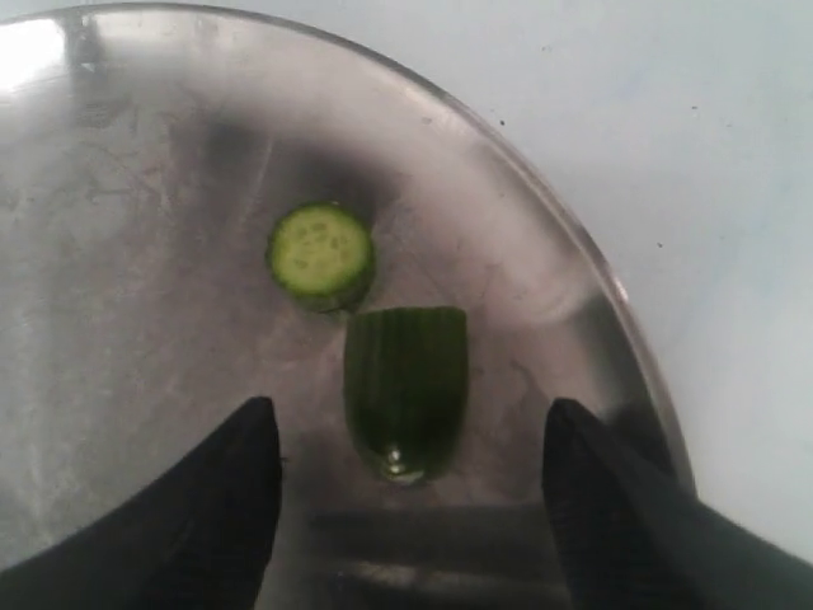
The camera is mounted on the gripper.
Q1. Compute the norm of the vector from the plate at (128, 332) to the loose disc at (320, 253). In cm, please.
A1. Roughly 5.0 centimetres.

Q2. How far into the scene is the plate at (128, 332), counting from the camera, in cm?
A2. 14.5 centimetres, roughly.

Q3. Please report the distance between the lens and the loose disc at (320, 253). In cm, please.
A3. The depth is 13.5 centimetres.

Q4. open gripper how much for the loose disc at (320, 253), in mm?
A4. About 25 millimetres.

